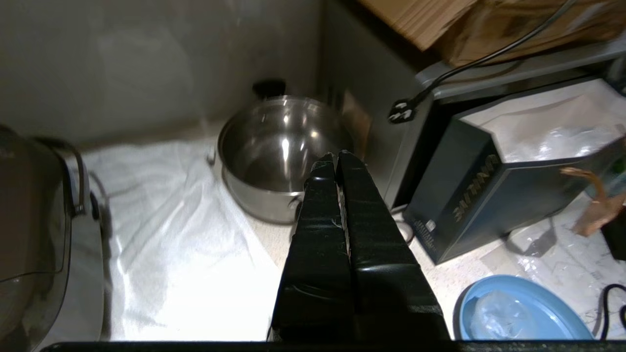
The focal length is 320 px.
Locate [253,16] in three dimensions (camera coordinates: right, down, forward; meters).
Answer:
(-0.114, -0.292, 0.565)

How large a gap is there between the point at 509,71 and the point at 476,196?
0.17 metres

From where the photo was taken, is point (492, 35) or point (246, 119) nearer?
point (492, 35)

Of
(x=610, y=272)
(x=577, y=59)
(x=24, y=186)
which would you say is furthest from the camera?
(x=610, y=272)

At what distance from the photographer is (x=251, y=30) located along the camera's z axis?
1.912 feet

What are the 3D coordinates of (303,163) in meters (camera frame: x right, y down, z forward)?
(-0.026, -0.030, 0.639)

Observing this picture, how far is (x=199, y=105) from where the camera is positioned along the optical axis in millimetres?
667

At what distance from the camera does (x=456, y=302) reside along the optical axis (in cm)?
49.5

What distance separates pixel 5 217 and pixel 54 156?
0.14 metres

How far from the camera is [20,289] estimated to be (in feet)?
0.96

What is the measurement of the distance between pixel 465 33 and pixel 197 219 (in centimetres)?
49.9

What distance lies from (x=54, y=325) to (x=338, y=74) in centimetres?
55.0

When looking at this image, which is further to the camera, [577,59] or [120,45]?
[120,45]

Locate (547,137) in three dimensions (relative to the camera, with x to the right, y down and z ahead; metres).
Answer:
(0.304, -0.054, 0.409)

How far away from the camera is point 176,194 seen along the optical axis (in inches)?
23.02

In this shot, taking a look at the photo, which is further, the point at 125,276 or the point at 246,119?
the point at 246,119

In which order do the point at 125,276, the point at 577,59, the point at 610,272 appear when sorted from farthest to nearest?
the point at 610,272 > the point at 125,276 > the point at 577,59

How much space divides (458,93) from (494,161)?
0.312ft

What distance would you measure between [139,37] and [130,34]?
14 mm

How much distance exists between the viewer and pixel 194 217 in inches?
22.22

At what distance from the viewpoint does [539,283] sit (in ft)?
1.74

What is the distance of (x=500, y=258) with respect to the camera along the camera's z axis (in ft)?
1.81

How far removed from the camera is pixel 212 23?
0.55 meters
